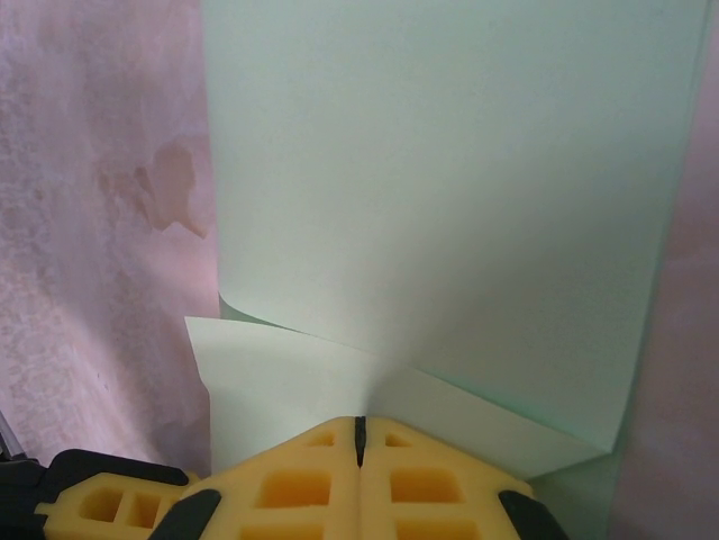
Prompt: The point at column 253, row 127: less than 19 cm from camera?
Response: Yes

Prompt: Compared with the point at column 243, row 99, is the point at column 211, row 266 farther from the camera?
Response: Yes

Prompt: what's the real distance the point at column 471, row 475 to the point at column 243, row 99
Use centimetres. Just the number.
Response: 9.2

